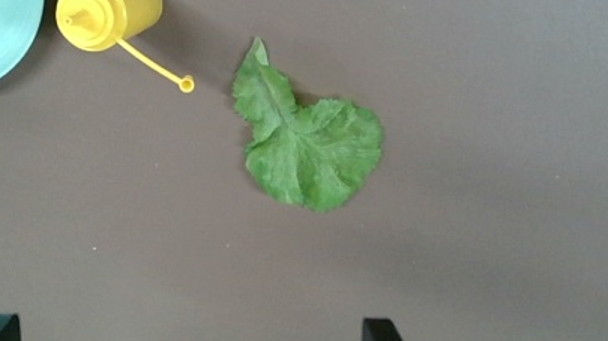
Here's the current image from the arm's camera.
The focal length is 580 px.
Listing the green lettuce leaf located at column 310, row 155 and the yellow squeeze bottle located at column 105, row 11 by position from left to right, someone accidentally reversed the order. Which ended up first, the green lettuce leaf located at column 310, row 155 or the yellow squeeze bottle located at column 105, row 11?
The green lettuce leaf

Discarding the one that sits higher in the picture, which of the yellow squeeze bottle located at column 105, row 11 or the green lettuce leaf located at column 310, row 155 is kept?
The green lettuce leaf

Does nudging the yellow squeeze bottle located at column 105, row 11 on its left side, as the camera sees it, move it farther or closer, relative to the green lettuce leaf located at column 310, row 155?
Closer

